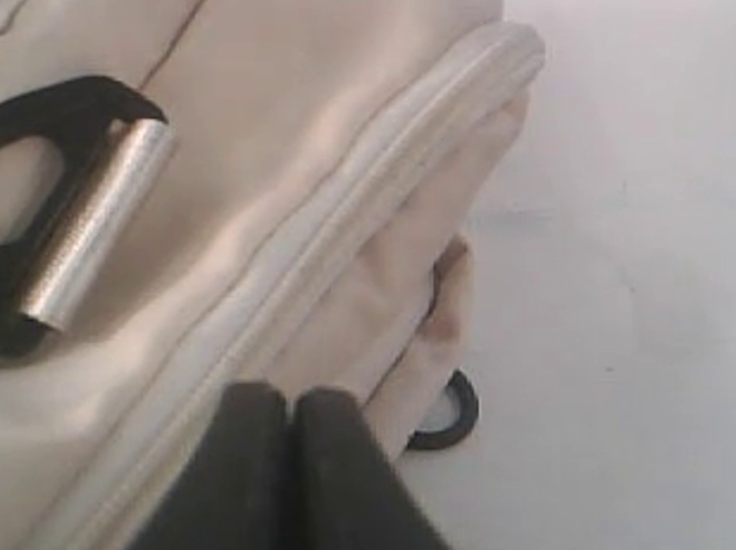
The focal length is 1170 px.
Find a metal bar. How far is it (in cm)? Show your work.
Location: (101, 225)
Edges: (39, 319), (156, 121)
Span in the image = √((156 - 39)² + (319 - 121)²) = 230 px
Actual span ≈ 3.8 cm
Distance from the camera = focal length · actual span / span in the image = 1170 · 3.8 / 230 = 19.3 cm
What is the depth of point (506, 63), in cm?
22.7
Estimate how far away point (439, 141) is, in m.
0.21
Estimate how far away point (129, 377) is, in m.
0.17
